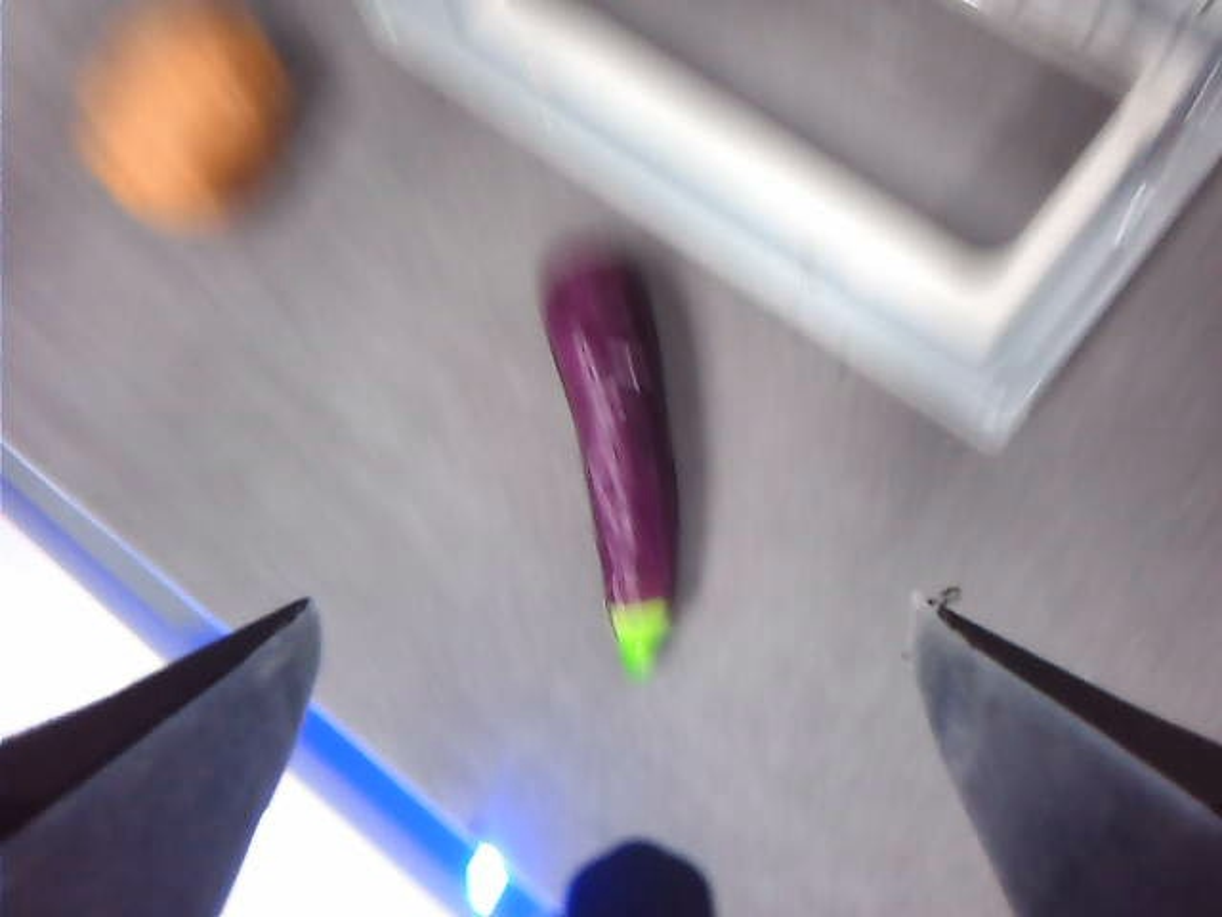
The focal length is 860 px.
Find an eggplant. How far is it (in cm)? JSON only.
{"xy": [596, 300], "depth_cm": 33.8}
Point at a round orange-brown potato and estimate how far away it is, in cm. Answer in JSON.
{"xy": [184, 96], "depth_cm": 33.6}
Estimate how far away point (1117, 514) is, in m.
0.320
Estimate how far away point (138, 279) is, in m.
0.396
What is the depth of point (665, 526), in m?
0.330
